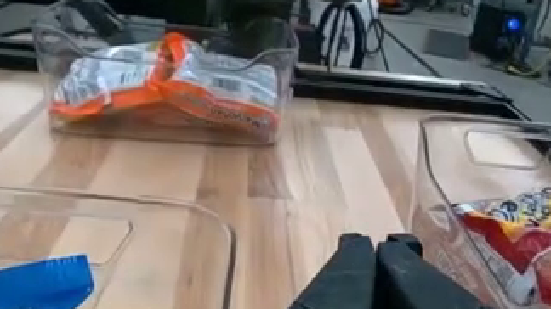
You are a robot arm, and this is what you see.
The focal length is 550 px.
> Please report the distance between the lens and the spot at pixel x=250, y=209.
approximately 19.0 in
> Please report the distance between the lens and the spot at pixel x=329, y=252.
approximately 16.9 in
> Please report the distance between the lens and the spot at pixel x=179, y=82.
approximately 22.6 in
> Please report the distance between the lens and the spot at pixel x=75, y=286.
approximately 7.8 in
